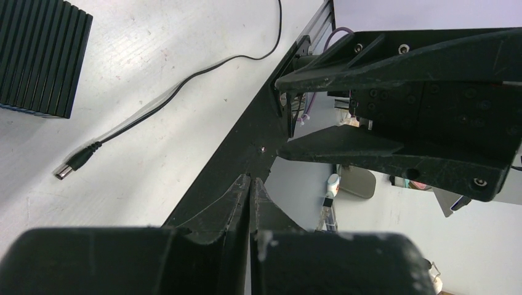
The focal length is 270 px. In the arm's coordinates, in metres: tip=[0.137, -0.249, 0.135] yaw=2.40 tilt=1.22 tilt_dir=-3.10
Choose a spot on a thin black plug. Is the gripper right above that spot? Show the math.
Thin black plug: pixel (82, 156)
Where the gripper would land: (110, 159)
Offset right in the picture ≈ -0.022 m
Offset up in the picture ≈ 0.007 m
Picture right, in the arm's axes = (cos(yaw), sin(yaw)) = (cos(2.40), sin(2.40)) = (-0.737, 0.675)
Picture up, in the arm's axes = (-sin(yaw), cos(yaw)) = (-0.675, -0.737)
Move = offset right × picture right + offset up × picture up = -0.022 × (-0.737, 0.675) + 0.007 × (-0.675, -0.737) = (0.011, -0.020) m
New position = tip + move = (0.137, -0.249) + (0.011, -0.020) = (0.148, -0.269) m
Length of the move = √(0.011² + (-0.020)²) = 0.023 m
Lined up (within 0.02 m)? 0.023 ≥ 0.02, so no
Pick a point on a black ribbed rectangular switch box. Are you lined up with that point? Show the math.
Black ribbed rectangular switch box: pixel (44, 24)
Where the gripper would land: (110, 159)
Offset right in the picture ≈ -0.047 m
Offset up in the picture ≈ 0.084 m
Picture right, in the arm's axes = (cos(yaw), sin(yaw)) = (cos(2.40), sin(2.40)) = (-0.737, 0.675)
Picture up, in the arm's axes = (-sin(yaw), cos(yaw)) = (-0.675, -0.737)
Move = offset right × picture right + offset up × picture up = -0.047 × (-0.737, 0.675) + 0.084 × (-0.675, -0.737) = (-0.022, -0.094) m
New position = tip + move = (0.137, -0.249) + (-0.022, -0.094) = (0.115, -0.343) m
Length of the move = √((-0.022)² + (-0.094)²) = 0.097 m
Lined up (within 0.02 m)? 0.097 ≥ 0.02, so no
